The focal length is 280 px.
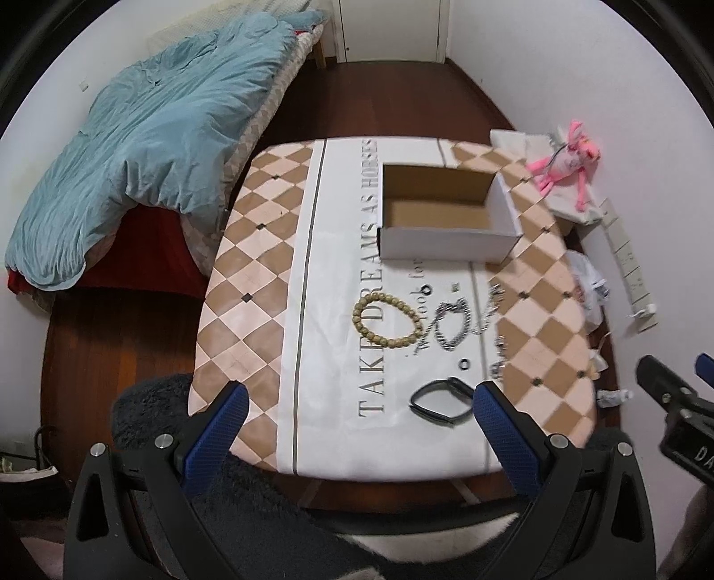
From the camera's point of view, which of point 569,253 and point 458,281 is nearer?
point 458,281

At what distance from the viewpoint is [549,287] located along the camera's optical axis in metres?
0.33

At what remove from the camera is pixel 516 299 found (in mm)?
327

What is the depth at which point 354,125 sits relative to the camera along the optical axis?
1.19 metres

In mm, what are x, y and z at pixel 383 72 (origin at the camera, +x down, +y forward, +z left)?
(-1738, 1510, -188)

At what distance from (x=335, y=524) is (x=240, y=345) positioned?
0.853 ft

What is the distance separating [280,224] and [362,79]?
180.9 centimetres

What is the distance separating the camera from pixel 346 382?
302 millimetres

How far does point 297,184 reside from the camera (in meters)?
0.43

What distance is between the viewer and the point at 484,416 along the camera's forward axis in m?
0.10

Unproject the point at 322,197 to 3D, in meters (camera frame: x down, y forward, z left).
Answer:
(-0.169, 0.412, 0.058)

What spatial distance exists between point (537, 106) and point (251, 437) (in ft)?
4.84

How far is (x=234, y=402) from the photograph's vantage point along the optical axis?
0.09 meters

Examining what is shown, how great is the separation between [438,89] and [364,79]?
0.52 metres

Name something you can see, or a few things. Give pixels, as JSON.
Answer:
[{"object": "chain", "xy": [453, 323]}]

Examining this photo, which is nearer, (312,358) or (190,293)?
(312,358)

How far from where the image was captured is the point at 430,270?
1.150ft

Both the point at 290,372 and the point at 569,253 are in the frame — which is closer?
the point at 290,372
